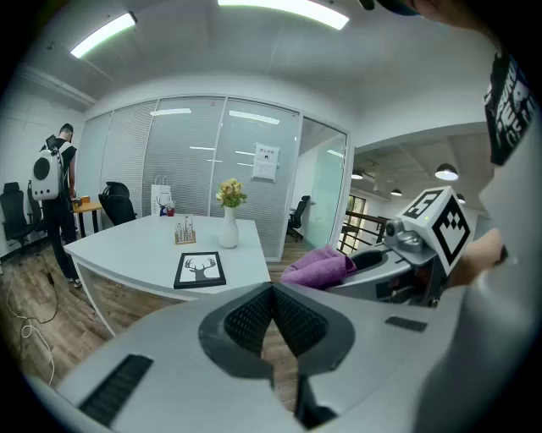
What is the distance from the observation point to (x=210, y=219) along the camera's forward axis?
1.125 m

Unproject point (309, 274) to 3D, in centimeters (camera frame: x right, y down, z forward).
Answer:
(4.0, 6.0, 12.5)

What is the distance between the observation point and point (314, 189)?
2689 millimetres

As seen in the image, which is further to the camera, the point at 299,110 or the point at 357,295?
the point at 299,110

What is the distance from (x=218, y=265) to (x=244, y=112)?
6.491ft

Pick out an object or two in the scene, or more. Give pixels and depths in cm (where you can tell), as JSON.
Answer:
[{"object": "backpack", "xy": [56, 182]}, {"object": "cloth", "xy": [319, 266], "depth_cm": 12.5}]

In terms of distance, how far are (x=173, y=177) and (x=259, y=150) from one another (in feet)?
4.121

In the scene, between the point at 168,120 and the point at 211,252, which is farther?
the point at 168,120

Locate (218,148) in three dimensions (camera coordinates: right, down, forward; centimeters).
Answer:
(-70.3, -92.7, 152.1)

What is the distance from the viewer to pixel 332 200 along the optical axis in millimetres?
2162

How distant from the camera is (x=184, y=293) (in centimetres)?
28.6

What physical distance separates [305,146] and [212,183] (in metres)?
1.972

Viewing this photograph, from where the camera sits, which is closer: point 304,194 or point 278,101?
point 278,101

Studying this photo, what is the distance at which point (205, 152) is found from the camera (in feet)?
4.893

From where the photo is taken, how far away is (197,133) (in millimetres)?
1416

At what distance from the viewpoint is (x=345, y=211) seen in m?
2.054

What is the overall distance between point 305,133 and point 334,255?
251.9 centimetres

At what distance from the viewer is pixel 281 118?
5.304 feet
